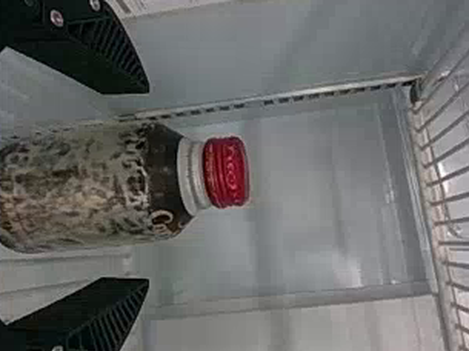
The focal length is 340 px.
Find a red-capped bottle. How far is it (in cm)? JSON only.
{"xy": [102, 185], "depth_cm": 15.5}
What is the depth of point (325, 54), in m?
0.247
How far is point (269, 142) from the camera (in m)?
0.330
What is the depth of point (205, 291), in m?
0.316
